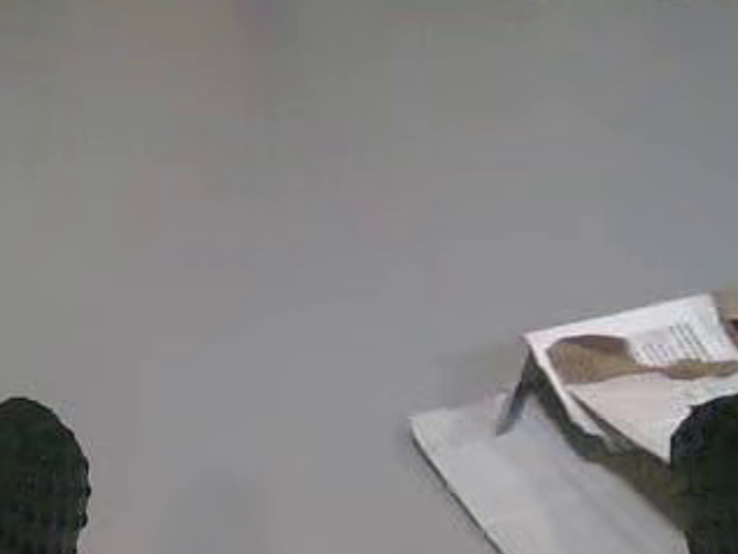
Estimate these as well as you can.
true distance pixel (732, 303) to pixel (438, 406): 8.8 cm
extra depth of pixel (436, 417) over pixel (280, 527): 3.3 cm
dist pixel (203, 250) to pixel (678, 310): 16.2 cm
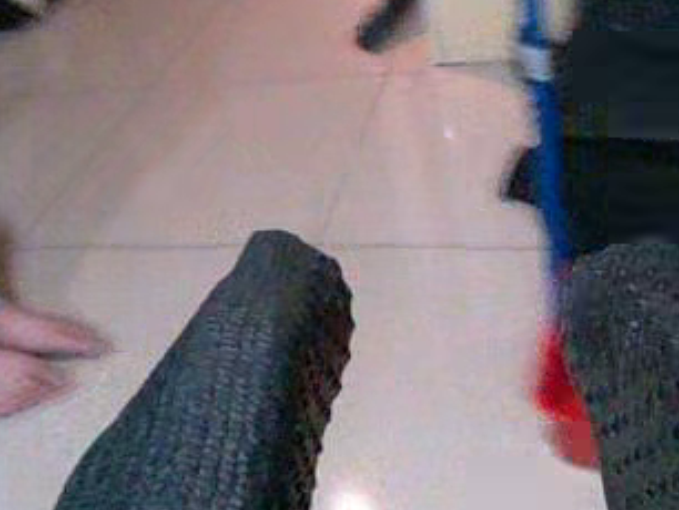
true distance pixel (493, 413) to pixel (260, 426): 96.7 cm
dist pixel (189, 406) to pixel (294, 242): 2.9 cm
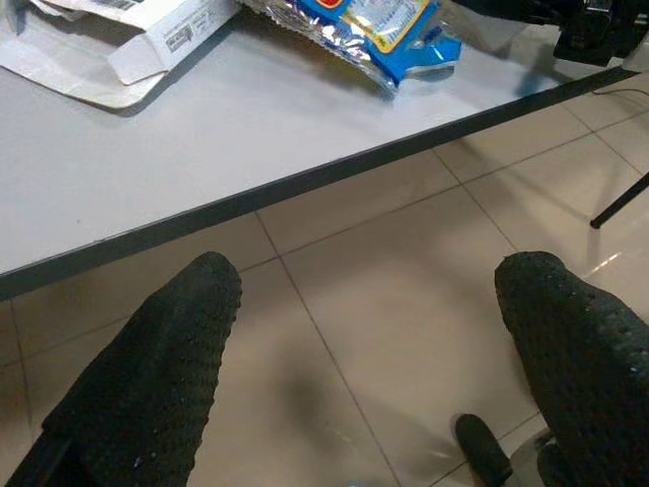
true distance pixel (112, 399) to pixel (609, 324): 7.6 cm
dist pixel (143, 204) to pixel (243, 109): 6.5 cm
